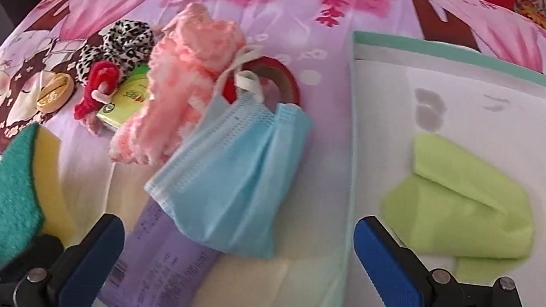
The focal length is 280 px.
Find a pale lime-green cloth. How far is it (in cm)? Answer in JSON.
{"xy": [457, 206], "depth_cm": 12.9}
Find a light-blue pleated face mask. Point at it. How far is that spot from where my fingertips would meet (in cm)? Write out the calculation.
Where the fingertips would meet: pixel (238, 211), depth ≈ 12.9 cm
Light-blue pleated face mask: pixel (222, 186), depth ≈ 13.5 cm
Forward = object depth - fingertip depth = 13.5 - 12.9 = 0.6 cm
Right of the fingertips ≈ -0.8 cm
Down from the fingertips ≈ -1.1 cm
Straight-line distance = √(forward² + right² + down²) = √(0.6² + (-0.8)² + (-1.1)²) = 1.5 cm
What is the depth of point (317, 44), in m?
0.24
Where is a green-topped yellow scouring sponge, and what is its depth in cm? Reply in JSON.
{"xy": [28, 196], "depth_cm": 12.3}
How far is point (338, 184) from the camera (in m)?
0.17
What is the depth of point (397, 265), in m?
0.07
